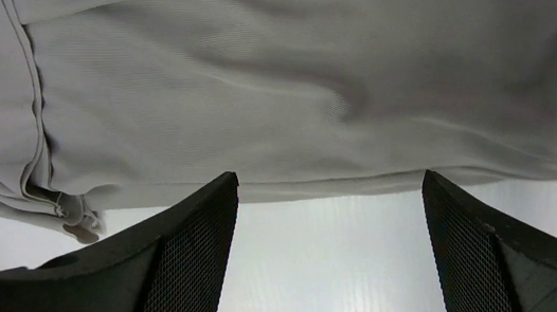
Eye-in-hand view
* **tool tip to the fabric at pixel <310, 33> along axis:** 8.7 cm
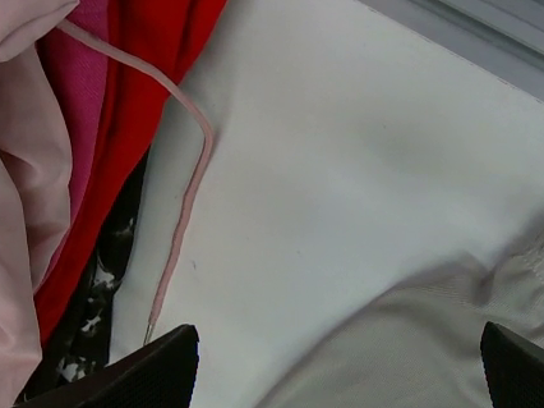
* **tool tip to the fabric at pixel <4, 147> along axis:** 8.0 cm
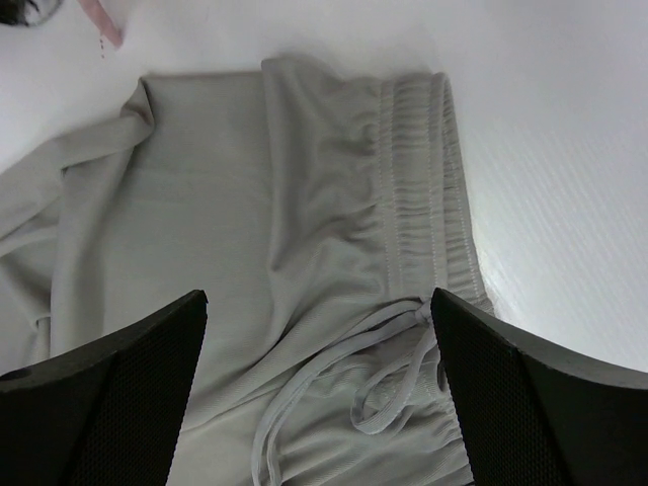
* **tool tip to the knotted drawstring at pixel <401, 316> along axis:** 3.8 cm
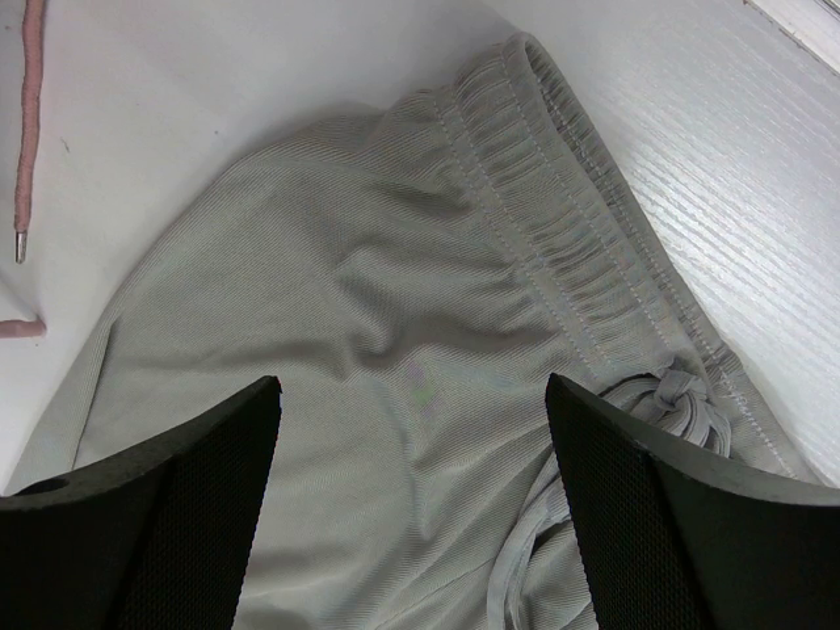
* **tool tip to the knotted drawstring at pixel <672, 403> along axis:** 0.8 cm
